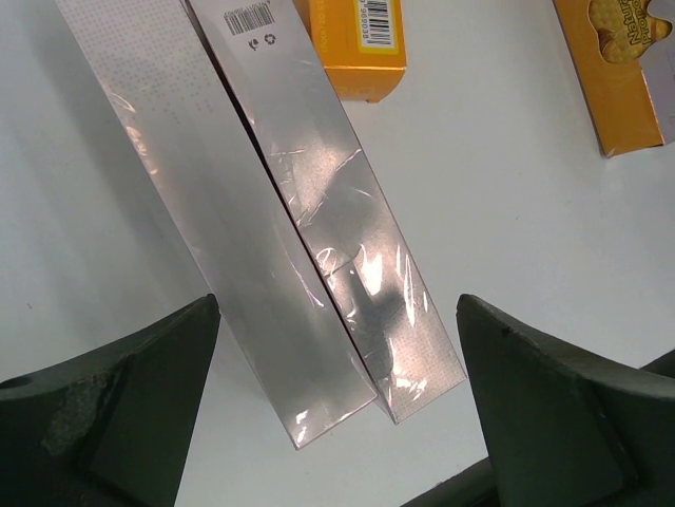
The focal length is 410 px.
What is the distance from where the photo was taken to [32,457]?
6.2 centimetres

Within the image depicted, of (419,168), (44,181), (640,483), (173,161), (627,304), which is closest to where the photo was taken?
(640,483)

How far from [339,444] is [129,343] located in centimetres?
16.0

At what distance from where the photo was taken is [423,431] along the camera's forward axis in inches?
9.55

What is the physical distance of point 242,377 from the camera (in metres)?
0.212

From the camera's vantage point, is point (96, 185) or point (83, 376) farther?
point (96, 185)

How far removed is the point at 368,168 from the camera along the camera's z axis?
0.574 ft

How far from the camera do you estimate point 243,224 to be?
15.8 centimetres

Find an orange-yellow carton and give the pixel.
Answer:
[364, 42]

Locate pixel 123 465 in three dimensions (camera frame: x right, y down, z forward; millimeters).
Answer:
(-46, 44, 86)

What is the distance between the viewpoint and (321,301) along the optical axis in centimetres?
16.6

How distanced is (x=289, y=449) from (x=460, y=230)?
0.159 metres

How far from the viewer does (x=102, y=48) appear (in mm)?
146

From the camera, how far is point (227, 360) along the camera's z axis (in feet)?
0.689

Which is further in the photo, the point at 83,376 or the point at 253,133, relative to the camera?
the point at 253,133

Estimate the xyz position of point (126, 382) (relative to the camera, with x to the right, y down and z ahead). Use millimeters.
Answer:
(-46, 27, 87)

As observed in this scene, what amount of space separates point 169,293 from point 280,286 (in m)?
0.073

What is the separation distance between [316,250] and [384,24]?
0.118 metres

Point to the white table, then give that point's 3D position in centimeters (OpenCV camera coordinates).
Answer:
(527, 211), at (12.2, -2.9, 26.8)
